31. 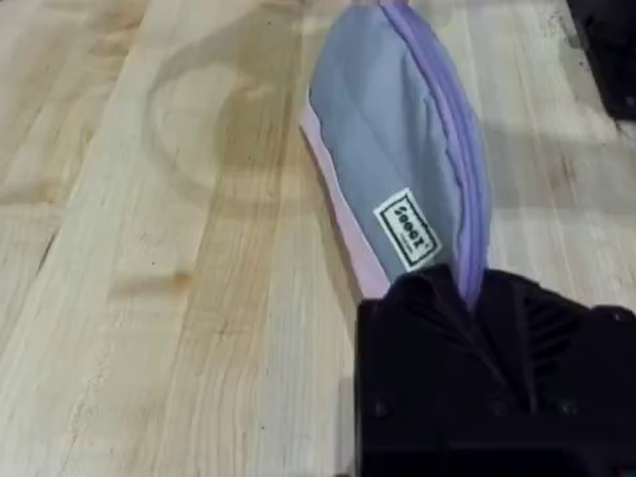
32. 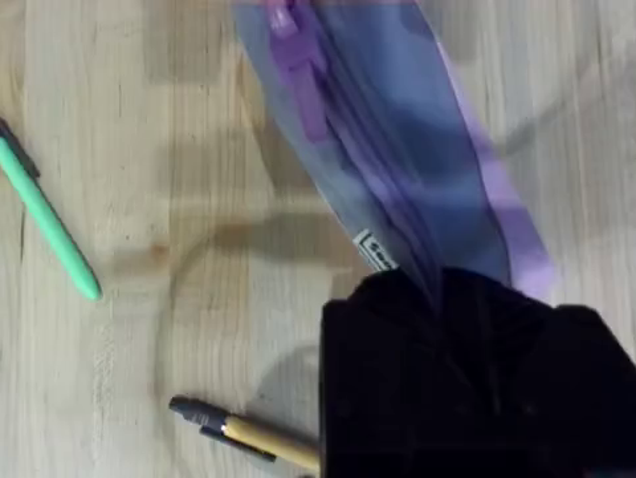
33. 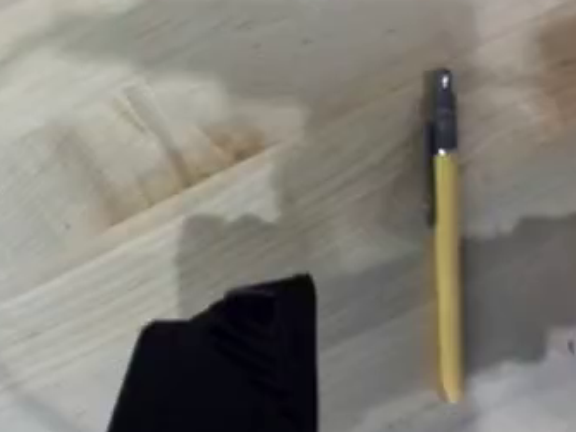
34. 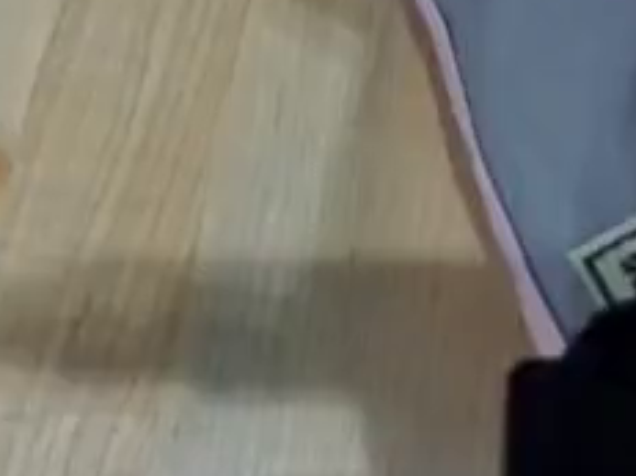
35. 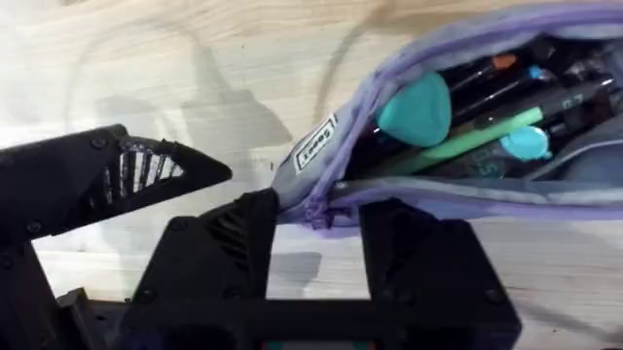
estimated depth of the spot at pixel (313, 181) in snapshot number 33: 26.4 centimetres
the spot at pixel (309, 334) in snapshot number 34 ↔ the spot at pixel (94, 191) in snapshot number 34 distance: 6.2 centimetres
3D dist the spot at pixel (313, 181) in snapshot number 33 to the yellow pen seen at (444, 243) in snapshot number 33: 6.2 centimetres
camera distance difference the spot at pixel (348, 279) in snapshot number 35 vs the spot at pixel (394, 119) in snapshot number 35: 10.2 centimetres
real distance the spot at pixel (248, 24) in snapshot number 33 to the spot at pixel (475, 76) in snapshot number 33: 9.6 centimetres
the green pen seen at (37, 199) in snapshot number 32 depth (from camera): 27.9 centimetres
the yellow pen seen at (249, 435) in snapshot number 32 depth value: 25.4 centimetres
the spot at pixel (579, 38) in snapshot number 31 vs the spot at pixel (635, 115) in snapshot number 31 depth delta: 5.7 centimetres
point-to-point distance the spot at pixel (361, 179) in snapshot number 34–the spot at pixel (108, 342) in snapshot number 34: 7.3 centimetres
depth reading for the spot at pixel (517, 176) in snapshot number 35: 19.7 centimetres
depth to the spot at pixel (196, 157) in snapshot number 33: 26.0 centimetres
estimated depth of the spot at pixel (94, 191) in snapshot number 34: 25.6 centimetres
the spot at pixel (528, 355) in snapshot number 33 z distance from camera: 28.3 centimetres
